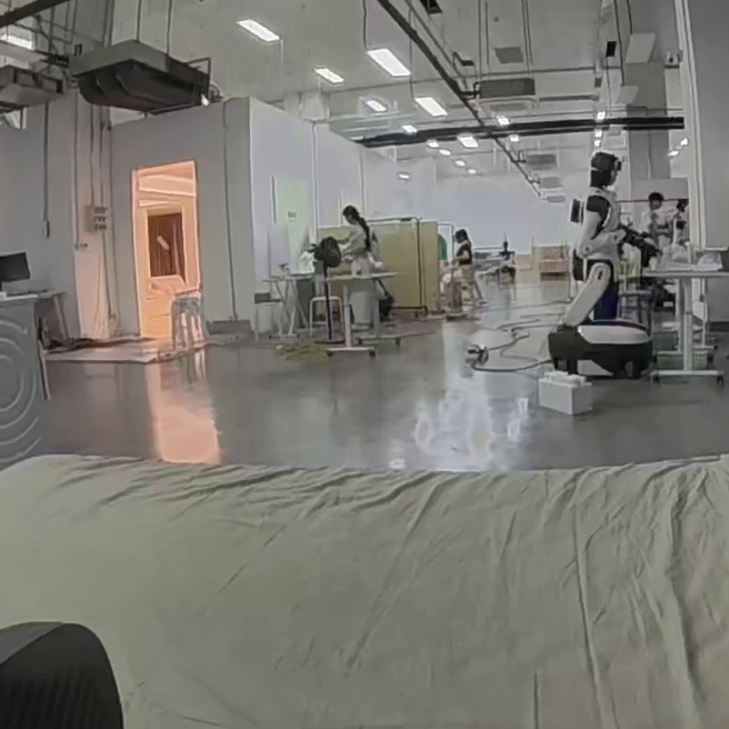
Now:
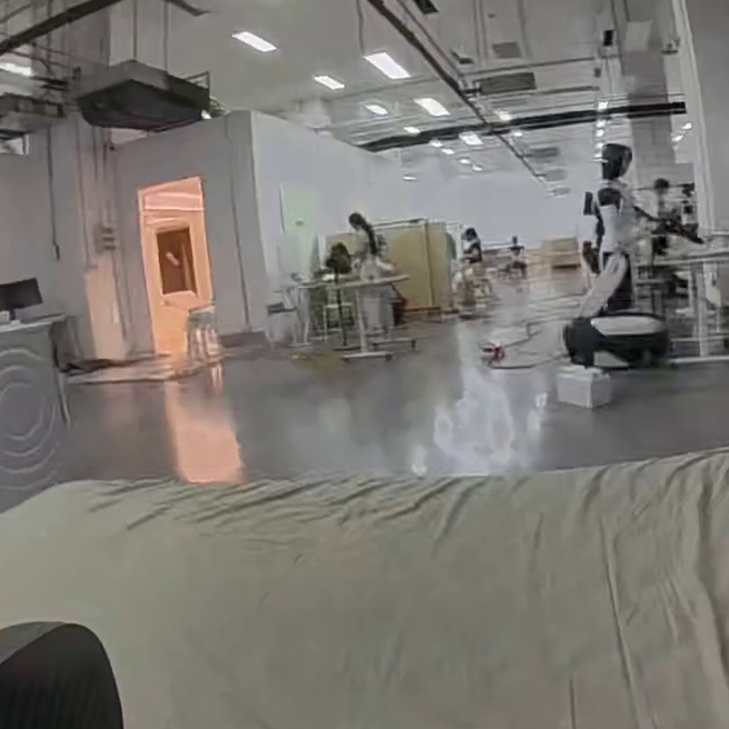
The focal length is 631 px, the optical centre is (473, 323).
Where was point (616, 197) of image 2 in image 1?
[603, 205]
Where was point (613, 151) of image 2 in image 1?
[604, 160]
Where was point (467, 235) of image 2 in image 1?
[458, 236]
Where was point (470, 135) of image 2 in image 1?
[467, 136]
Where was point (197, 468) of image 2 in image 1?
[175, 451]
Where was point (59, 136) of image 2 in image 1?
[57, 111]
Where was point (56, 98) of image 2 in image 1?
[56, 73]
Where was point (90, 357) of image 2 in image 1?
[74, 335]
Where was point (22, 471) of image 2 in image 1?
[0, 444]
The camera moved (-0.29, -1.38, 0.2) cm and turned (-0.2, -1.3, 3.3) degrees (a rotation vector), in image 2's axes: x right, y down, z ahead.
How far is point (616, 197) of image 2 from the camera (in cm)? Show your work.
Same point in image 1: (603, 205)
Lens distortion: small
Without the rotation = (603, 205) rotated by (0.2, 1.3, -3.3) degrees = (611, 194)
Disparity in x = 611 − 616 = -5 px, too small to triangulate
Depth ≈ 425.5 cm
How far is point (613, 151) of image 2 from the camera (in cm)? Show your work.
Same point in image 1: (604, 160)
Lens distortion: small
Without the rotation = (604, 160) rotated by (0.2, 1.3, -3.3) degrees = (609, 149)
Disparity in x = 609 − 613 = -4 px, too small to triangulate
Depth ≈ 451.6 cm
